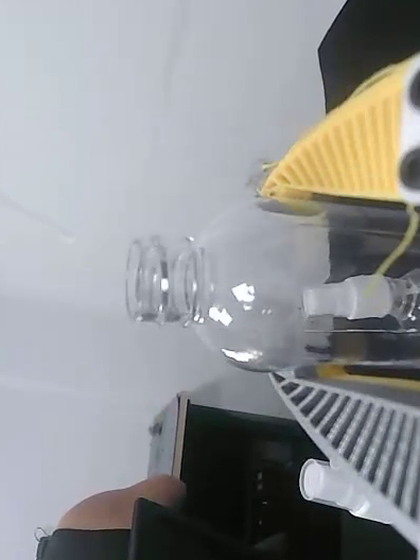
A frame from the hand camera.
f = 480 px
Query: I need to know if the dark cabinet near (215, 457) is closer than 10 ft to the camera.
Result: yes
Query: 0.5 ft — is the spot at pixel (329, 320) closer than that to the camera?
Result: yes
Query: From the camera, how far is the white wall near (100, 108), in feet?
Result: Roughly 3.0 ft from the viewpoint.
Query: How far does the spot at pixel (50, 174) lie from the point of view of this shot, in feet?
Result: Around 3.5 ft.
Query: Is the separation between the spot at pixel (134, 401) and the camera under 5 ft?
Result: no
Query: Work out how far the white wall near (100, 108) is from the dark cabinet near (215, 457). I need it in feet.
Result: Straight line: 4.6 ft.
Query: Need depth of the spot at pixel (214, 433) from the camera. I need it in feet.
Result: Roughly 6.1 ft.
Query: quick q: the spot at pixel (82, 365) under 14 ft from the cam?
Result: yes
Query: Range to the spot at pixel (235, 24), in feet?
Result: 2.5 ft or so.
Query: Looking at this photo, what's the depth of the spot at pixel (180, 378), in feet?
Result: That's 6.1 ft.
